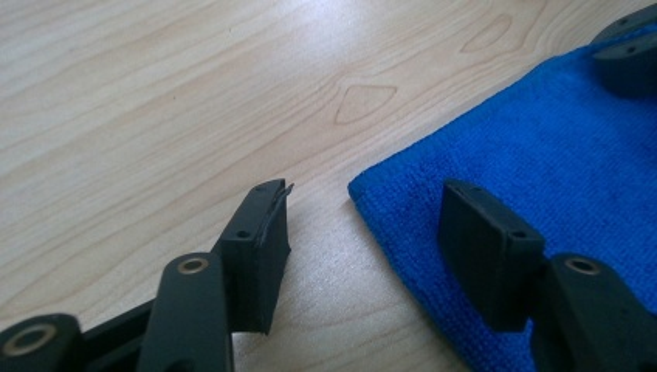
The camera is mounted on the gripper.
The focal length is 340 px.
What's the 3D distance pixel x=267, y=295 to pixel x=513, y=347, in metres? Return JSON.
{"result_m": 0.060}
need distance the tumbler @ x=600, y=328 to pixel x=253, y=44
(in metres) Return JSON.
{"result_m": null}
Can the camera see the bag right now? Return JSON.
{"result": false}
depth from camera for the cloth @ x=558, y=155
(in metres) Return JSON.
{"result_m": 0.106}
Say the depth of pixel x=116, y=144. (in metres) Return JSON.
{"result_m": 0.125}
